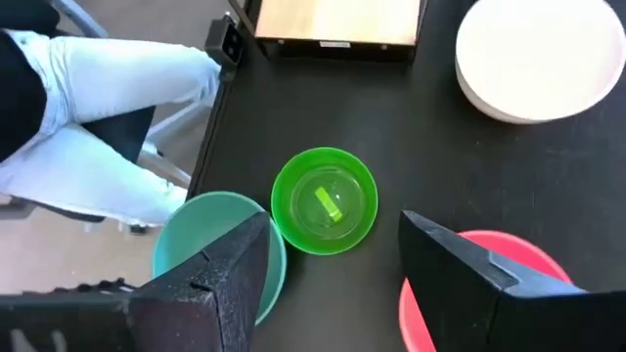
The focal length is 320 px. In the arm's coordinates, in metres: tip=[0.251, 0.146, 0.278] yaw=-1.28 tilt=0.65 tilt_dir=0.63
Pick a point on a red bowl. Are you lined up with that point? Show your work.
Red bowl: pixel (501, 242)
Where the gripper would land if lowered straight down: (380, 247)
Error right in the image ≈ 0.113 m
Error up in the image ≈ 0.002 m
Image right, in the arm's axes = (cos(yaw), sin(yaw)) = (cos(-1.28), sin(-1.28)) = (0.287, -0.958)
Image up, in the arm's axes = (-sin(yaw), cos(yaw)) = (0.958, 0.287)
Move = error right * image right + error up * image up = 0.113 * (0.287, -0.958) + 0.002 * (0.958, 0.287) = (0.034, -0.108) m
New position = tip + move = (0.251, 0.146) + (0.034, -0.108) = (0.285, 0.038) m
Distance to move = sqrt(0.034^2 + (-0.108)^2) = 0.113 m
Lined up (within 0.02 m)? 0.113 >= 0.02, so no
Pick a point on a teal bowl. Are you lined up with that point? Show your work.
Teal bowl: pixel (209, 215)
Where the gripper would land if lowered straight down: (380, 247)
Error right in the image ≈ -0.189 m
Error up in the image ≈ 0.036 m
Image right, in the arm's axes = (cos(yaw), sin(yaw)) = (cos(-1.28), sin(-1.28)) = (0.287, -0.958)
Image up, in the arm's axes = (-sin(yaw), cos(yaw)) = (0.958, 0.287)
Move = error right * image right + error up * image up = -0.189 * (0.287, -0.958) + 0.036 * (0.958, 0.287) = (-0.020, 0.191) m
New position = tip + move = (0.251, 0.146) + (-0.020, 0.191) = (0.231, 0.337) m
Distance to move = sqrt((-0.020)^2 + 0.191^2) = 0.192 m
Lined up (within 0.02 m)? 0.192 >= 0.02, so no
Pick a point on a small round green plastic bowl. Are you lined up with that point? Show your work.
Small round green plastic bowl: pixel (325, 194)
Where the gripper would land if lowered straight down: (380, 247)
Error right in the image ≈ -0.063 m
Error up in the image ≈ 0.065 m
Image right, in the arm's axes = (cos(yaw), sin(yaw)) = (cos(-1.28), sin(-1.28)) = (0.287, -0.958)
Image up, in the arm's axes = (-sin(yaw), cos(yaw)) = (0.958, 0.287)
Move = error right * image right + error up * image up = -0.063 * (0.287, -0.958) + 0.065 * (0.958, 0.287) = (0.044, 0.079) m
New position = tip + move = (0.251, 0.146) + (0.044, 0.079) = (0.295, 0.225) m
Distance to move = sqrt(0.044^2 + 0.079^2) = 0.090 m
Lined up (within 0.02 m)? 0.090 >= 0.02, so no
